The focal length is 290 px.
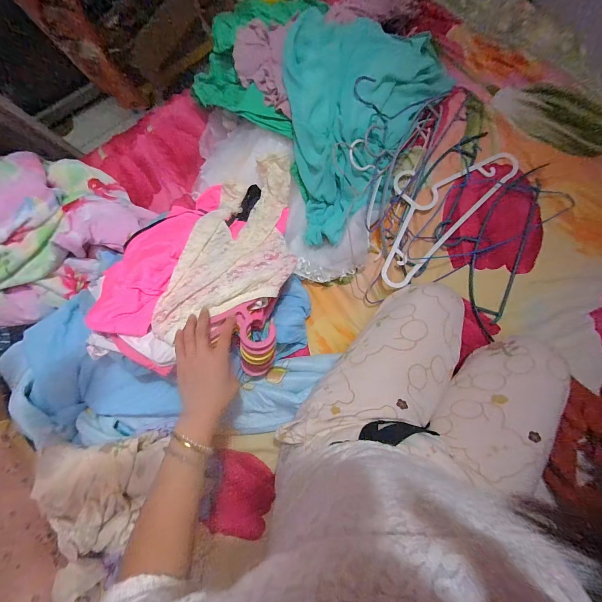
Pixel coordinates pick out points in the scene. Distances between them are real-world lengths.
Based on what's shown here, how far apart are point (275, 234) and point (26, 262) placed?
1.826 feet

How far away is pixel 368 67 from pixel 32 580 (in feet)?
4.06

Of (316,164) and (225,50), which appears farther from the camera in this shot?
(225,50)

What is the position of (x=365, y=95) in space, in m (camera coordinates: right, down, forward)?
(0.124, -0.394, 0.551)

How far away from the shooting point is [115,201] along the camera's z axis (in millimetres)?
650

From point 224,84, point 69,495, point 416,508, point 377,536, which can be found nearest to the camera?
point 377,536

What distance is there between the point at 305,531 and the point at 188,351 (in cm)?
27.9

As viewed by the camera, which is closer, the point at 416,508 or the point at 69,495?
the point at 416,508

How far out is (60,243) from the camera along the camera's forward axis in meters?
0.60

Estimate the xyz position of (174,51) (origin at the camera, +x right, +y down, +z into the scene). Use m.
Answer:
(-0.603, -1.187, 1.366)

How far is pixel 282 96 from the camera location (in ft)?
1.86

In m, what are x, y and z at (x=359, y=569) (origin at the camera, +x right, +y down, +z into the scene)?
(0.040, 0.182, 0.194)

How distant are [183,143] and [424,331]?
28.21 inches

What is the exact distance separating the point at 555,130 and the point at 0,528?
1.44 m

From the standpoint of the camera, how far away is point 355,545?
0.21 metres

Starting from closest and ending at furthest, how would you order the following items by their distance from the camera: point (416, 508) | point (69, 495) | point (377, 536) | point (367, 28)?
1. point (377, 536)
2. point (416, 508)
3. point (69, 495)
4. point (367, 28)

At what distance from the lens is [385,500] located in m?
0.24

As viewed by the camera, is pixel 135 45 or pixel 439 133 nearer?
pixel 439 133

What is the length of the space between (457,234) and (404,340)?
0.28 metres

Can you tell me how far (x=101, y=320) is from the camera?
18.61 inches

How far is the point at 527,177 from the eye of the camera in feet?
1.94

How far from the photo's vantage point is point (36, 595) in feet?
1.93

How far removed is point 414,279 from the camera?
60.6 cm
